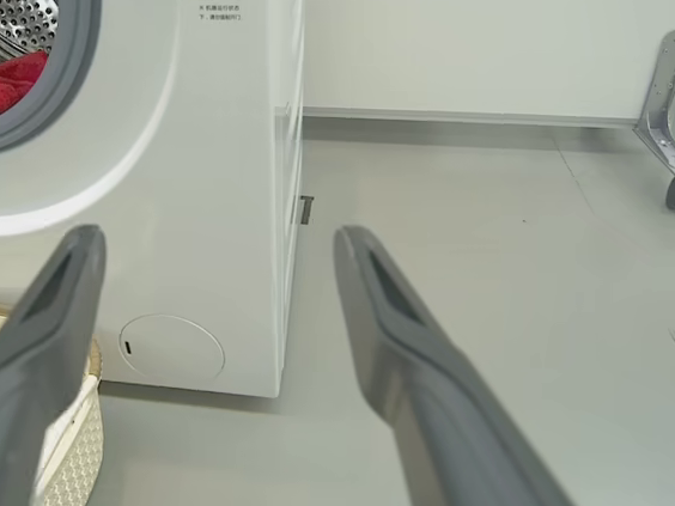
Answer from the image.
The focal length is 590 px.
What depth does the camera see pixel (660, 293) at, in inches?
roughly 32.2 in
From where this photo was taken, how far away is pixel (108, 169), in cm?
roughly 44.3 cm
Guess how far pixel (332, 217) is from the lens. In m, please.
roughly 0.891 m
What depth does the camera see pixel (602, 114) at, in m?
roughly 1.034 m
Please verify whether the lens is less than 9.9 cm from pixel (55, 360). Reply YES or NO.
YES
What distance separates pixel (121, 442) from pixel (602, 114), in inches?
roughly 34.6 in
